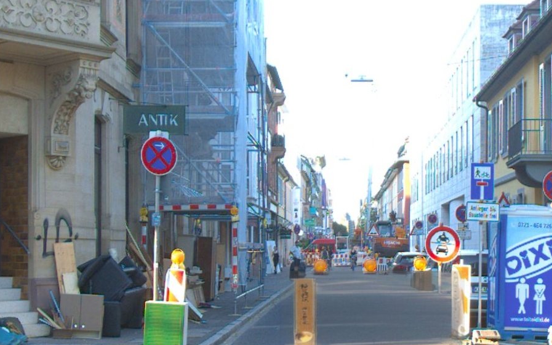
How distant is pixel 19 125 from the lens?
17.1 metres

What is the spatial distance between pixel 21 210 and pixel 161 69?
6624 millimetres

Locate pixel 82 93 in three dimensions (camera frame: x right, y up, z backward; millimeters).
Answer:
(-3205, 1247, -16763)

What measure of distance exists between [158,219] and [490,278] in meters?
10.6

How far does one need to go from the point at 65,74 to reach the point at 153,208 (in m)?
6.38

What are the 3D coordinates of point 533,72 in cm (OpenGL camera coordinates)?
(865, 319, -3332)

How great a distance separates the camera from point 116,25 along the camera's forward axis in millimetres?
20759

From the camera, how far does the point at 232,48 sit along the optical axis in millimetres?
22950

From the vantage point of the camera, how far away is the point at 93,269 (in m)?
17.3

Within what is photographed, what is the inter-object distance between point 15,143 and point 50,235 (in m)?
1.68

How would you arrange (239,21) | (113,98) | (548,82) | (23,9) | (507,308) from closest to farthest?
(23,9)
(507,308)
(113,98)
(239,21)
(548,82)

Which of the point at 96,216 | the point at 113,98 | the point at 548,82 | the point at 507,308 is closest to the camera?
the point at 507,308

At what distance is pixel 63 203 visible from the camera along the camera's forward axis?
1743cm

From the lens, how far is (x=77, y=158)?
58.1 feet

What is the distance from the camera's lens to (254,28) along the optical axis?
2759cm

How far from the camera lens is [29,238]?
56.1 ft

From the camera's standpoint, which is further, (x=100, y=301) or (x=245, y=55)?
(x=245, y=55)

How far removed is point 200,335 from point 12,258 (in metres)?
3.50

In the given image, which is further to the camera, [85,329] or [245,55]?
[245,55]

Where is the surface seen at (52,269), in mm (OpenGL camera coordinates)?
(-3819, -1588, -17147)

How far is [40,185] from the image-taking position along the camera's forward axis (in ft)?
56.1

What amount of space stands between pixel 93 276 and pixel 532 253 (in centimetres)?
768
